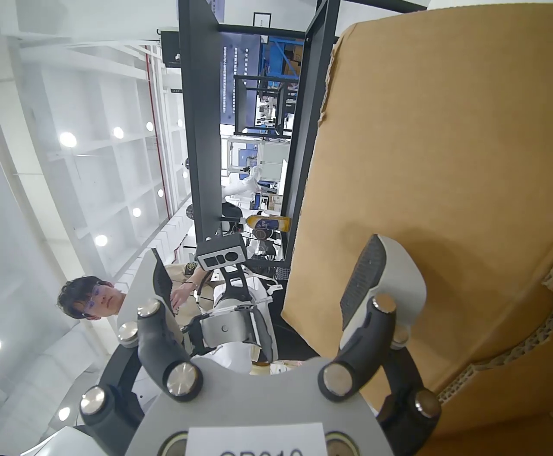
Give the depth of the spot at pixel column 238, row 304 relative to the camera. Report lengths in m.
Approx. 0.290 meters.

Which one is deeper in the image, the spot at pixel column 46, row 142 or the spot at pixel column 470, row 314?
The spot at pixel column 46, row 142.

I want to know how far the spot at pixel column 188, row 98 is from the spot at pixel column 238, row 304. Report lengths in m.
Approx. 0.507 meters.

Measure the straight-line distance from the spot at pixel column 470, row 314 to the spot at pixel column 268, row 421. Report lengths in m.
Approx. 0.109 meters.

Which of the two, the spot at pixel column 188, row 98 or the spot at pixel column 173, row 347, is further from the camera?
The spot at pixel column 188, row 98.

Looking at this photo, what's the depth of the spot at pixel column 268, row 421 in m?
Approx. 0.049 meters.

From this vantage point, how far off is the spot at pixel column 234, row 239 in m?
Approx. 0.284 meters.

